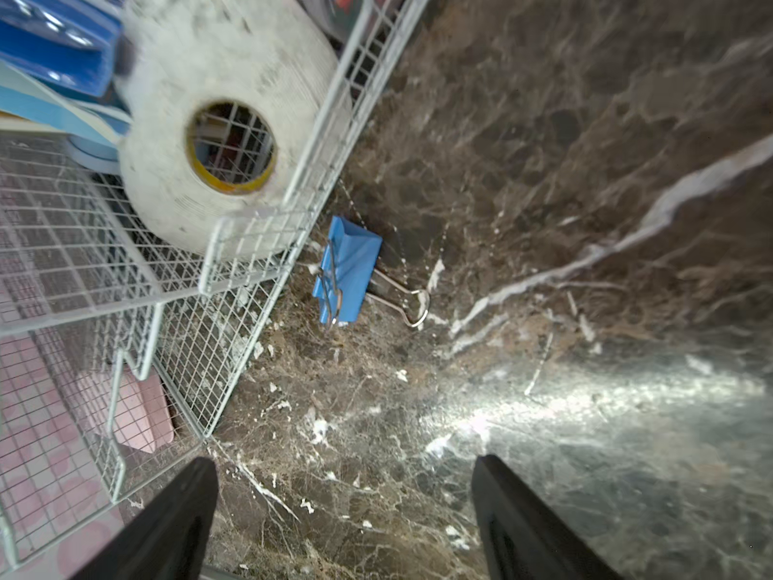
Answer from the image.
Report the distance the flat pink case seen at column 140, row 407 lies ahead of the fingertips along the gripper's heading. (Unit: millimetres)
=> about 198 mm
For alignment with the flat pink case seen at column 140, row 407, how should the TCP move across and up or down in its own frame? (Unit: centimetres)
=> left: 22.0 cm, then down: 17.4 cm
